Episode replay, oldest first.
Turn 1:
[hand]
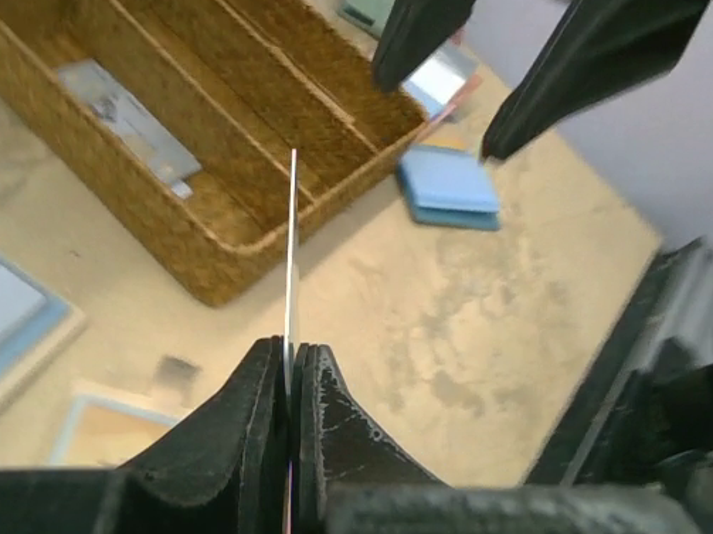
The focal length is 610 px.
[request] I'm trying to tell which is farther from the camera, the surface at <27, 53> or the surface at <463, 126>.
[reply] The surface at <463, 126>.
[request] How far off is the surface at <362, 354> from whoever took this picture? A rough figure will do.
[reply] 0.44 m.
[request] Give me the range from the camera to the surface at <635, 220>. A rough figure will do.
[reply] 0.72 m.
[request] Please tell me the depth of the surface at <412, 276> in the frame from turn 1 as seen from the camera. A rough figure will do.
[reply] 0.50 m.
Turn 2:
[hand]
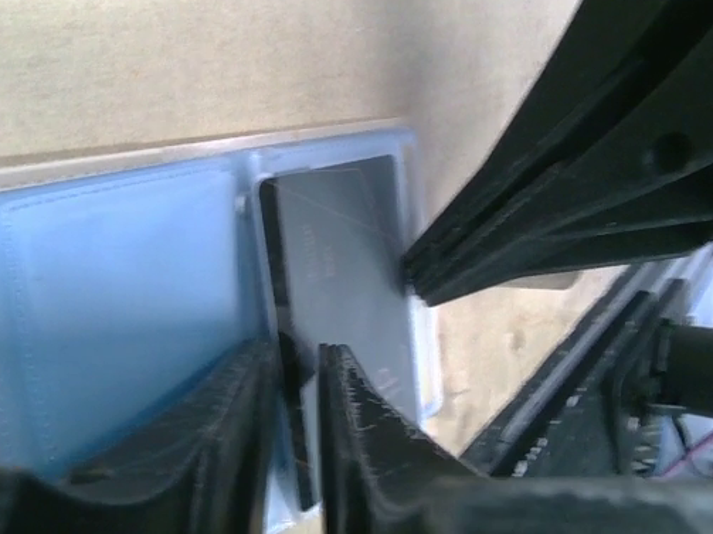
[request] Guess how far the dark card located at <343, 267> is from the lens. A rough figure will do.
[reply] 0.16 m.
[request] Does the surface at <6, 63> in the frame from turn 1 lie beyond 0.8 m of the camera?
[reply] Nope.
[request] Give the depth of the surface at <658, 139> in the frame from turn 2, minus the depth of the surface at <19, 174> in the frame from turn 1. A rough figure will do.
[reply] -0.26 m.
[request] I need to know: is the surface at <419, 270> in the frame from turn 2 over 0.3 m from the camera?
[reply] Nope.
